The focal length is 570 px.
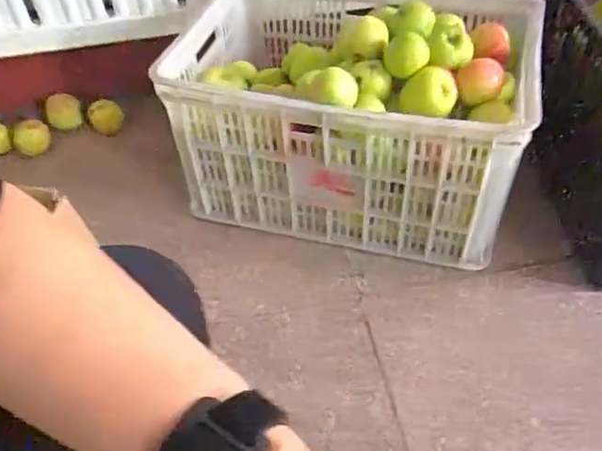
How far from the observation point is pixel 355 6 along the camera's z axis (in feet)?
3.428

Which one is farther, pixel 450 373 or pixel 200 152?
pixel 200 152

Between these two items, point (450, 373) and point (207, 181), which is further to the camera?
point (207, 181)

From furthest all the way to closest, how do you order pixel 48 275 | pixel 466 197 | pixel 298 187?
pixel 298 187 > pixel 466 197 > pixel 48 275

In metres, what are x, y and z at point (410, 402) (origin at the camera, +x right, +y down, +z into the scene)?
(0.149, 0.241, 0.766)

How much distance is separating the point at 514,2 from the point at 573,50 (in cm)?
13.7

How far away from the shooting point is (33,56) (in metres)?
1.116

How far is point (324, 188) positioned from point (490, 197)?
0.812 feet

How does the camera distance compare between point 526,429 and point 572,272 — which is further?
point 572,272

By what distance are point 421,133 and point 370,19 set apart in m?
0.213

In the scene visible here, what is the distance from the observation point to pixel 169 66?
859 millimetres

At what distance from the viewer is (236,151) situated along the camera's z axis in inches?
34.85

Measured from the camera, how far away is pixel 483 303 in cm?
85.7

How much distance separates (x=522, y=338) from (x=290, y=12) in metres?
0.709

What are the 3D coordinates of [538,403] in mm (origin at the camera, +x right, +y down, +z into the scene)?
(316, 237, 750)

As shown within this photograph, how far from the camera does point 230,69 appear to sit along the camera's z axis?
984mm

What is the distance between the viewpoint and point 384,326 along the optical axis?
843 mm

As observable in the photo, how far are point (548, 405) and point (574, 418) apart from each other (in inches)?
1.31

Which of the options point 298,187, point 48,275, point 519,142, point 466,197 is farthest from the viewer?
point 298,187

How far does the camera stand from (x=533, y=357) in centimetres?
79.7

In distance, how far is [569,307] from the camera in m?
0.843

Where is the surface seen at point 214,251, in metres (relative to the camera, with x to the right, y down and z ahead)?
(-0.154, 0.046, 1.007)

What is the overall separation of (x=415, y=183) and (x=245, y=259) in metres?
0.331
